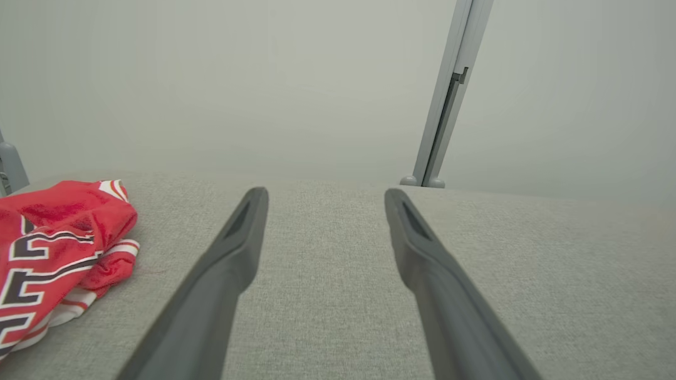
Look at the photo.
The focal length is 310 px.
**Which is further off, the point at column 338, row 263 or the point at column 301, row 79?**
the point at column 301, row 79

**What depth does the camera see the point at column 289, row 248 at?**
11.4 inches

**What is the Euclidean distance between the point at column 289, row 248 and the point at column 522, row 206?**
13.2 inches

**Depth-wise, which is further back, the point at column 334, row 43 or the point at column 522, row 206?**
the point at column 334, row 43

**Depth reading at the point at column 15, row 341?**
6.4 inches

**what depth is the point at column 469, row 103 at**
26.4 inches

